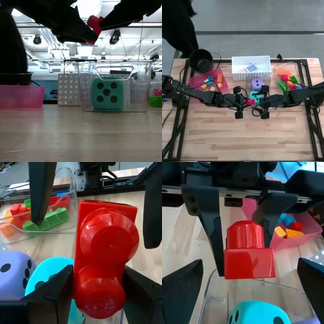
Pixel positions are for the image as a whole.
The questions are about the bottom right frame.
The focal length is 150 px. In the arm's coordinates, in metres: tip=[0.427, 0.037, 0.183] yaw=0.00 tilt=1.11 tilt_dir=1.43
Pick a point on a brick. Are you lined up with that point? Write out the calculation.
Brick: pixel (248, 252)
Spot straight below the gripper: (254, 267)
Offset right in the image ≈ -0.011 m
Offset up in the image ≈ -0.002 m
Image right, in the arm's axes = (cos(yaw), sin(yaw)) = (cos(0.00), sin(0.00)) = (1.000, 0.000)
Image up, in the arm's axes = (-sin(yaw), cos(yaw)) = (0.000, 1.000)
Move = offset right × image right + offset up × image up = -0.011 × (1.000, 0.000) + (-0.002) × (0.000, 1.000) = (-0.011, -0.002) m
New position = tip + move = (0.427, 0.037) + (-0.011, -0.002) = (0.416, 0.035) m
Distance to move = √((-0.011)² + (-0.002)²) = 0.011 m
Lined up (within 0.02 m)? 0.011 < 0.02, so yes
